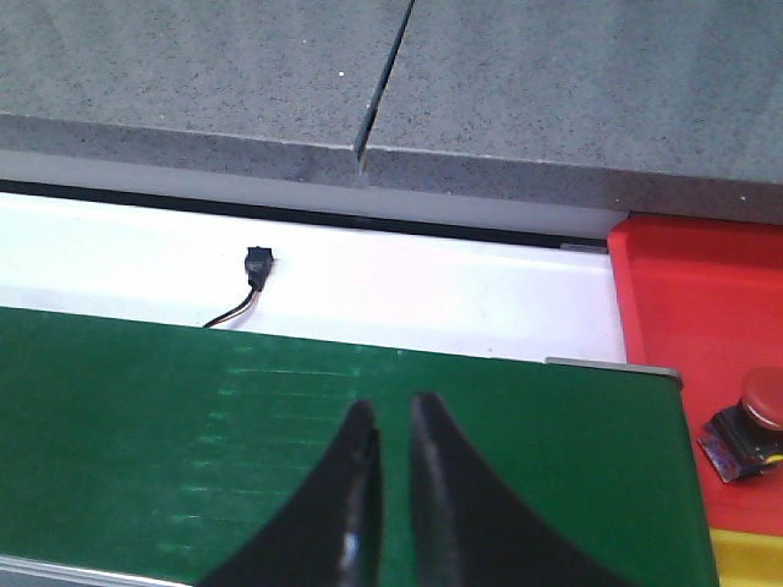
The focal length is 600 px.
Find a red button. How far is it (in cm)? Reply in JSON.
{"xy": [762, 384], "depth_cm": 34.5}
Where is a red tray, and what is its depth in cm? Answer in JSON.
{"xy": [700, 281], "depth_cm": 50.2}
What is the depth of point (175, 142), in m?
0.497
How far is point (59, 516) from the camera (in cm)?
30.5
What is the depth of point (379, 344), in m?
0.460
